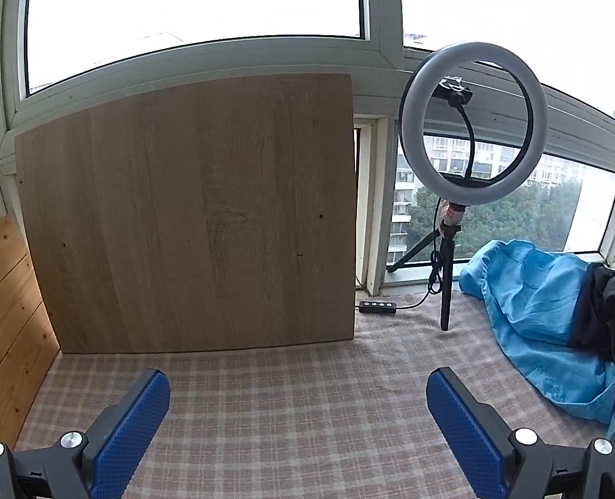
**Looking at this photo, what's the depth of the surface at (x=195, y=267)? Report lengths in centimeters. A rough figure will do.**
Close to 44 cm.

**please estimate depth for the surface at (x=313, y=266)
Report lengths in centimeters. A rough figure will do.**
47 cm or so.

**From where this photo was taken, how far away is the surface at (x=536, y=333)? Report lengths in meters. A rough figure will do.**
Its depth is about 0.46 m.

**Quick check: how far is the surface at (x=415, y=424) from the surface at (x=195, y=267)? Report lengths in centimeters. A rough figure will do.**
My estimate is 38 cm.

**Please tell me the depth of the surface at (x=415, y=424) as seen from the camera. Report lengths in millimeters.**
About 357 mm from the camera.

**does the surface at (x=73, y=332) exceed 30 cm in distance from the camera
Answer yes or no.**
Yes.

